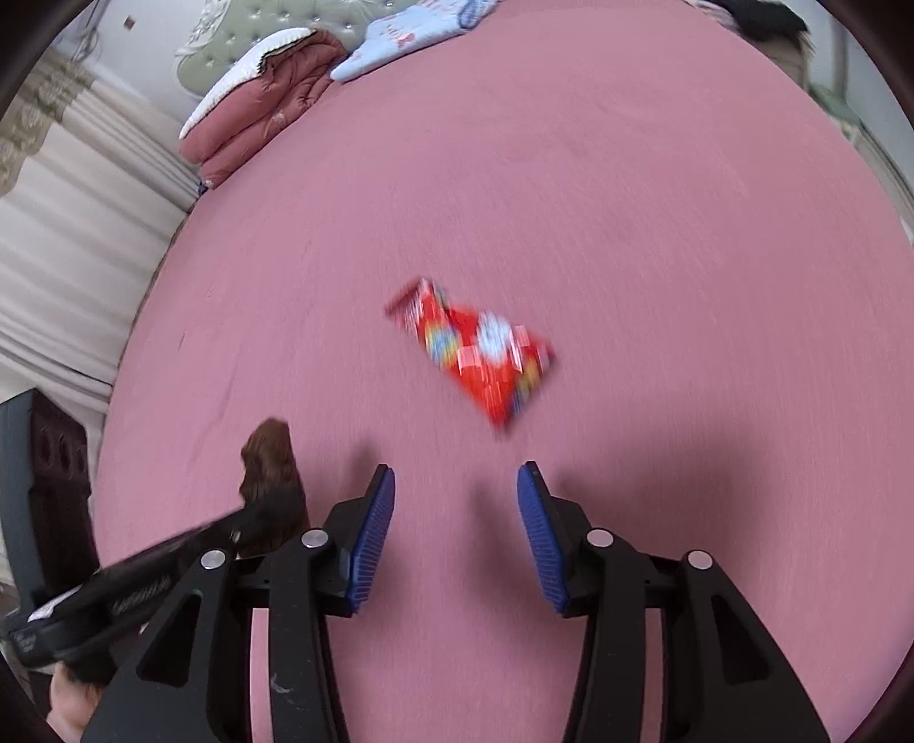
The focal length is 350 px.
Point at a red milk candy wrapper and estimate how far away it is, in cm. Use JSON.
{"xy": [493, 357], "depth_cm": 17.7}
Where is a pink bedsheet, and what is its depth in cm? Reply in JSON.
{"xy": [614, 176], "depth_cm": 20.0}
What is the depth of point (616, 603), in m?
0.058
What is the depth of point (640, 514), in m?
0.135
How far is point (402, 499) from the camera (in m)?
0.189
